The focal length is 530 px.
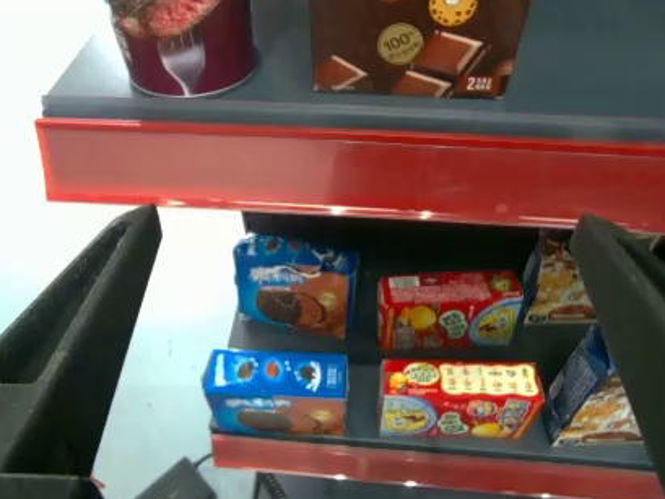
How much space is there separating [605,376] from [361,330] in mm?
255

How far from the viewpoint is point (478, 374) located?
19.03 inches

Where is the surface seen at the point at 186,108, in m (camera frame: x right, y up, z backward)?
(-0.066, 0.063, -0.239)

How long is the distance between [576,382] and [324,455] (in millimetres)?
249

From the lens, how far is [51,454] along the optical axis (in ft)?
0.252

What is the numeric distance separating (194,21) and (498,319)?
1.446 feet

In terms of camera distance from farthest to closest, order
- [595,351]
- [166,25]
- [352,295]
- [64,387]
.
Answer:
1. [352,295]
2. [595,351]
3. [166,25]
4. [64,387]

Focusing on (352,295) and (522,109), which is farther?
(352,295)

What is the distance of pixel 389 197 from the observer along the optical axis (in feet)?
0.789

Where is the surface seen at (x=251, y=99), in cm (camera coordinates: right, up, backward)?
(-3.7, 6.7, -24.1)

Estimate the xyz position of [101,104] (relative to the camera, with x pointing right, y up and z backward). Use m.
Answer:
(-0.106, 0.066, -0.242)

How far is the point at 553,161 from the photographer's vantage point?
0.744ft

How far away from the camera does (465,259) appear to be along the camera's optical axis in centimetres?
59.3

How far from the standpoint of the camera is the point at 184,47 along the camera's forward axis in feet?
0.750

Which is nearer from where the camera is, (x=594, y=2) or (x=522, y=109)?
(x=522, y=109)

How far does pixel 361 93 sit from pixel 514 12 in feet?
0.229

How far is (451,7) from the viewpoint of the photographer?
0.688 feet

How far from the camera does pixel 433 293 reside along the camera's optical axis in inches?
21.51

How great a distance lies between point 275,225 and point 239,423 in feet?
0.750

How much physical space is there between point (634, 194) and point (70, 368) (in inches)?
9.05

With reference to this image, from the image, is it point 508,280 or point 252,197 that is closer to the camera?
point 252,197

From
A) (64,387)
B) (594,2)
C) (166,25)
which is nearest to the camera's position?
(64,387)

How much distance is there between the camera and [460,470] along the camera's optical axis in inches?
20.70
